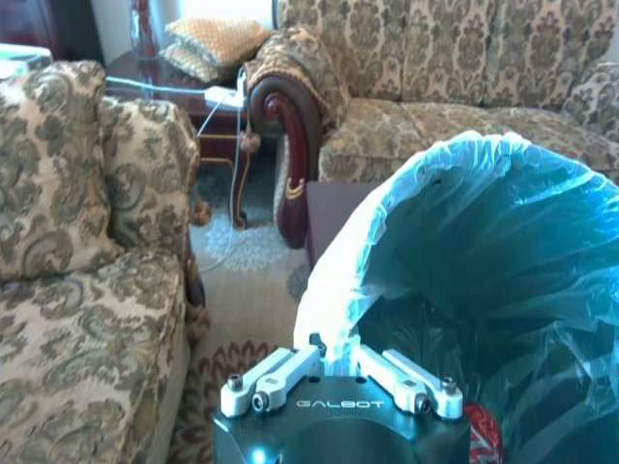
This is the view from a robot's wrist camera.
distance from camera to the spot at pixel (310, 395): 12.9 cm
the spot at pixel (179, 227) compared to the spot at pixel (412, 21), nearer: the spot at pixel (179, 227)
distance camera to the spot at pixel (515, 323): 25.6 cm
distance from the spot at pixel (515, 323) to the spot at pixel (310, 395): 21.2 cm
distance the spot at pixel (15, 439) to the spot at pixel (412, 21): 204.6 cm
